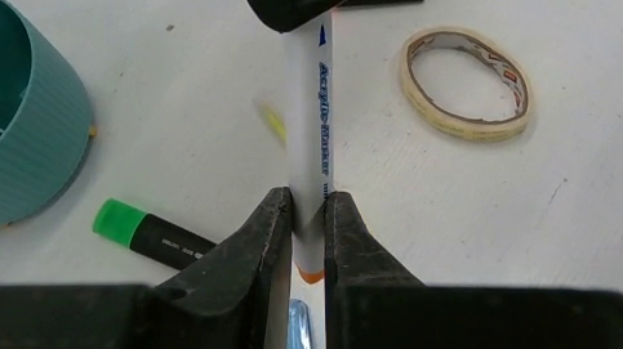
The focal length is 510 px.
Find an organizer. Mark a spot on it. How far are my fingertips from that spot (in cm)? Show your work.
Where the fingertips would meet: at (312, 203), depth: about 14.9 cm
Organizer: at (7, 84), depth: about 34.7 cm
Forward = object depth - fingertip depth = 34.7 - 14.9 = 19.8 cm
Right of the fingertips: about -21.9 cm
Down from the fingertips: about -6.0 cm
Distance = sqrt(forward^2 + right^2 + down^2) = sqrt(19.8^2 + (-21.9)^2 + (-6.0)^2) = 30.1 cm
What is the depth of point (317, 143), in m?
0.127
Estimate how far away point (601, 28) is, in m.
0.393
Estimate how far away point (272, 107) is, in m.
0.388
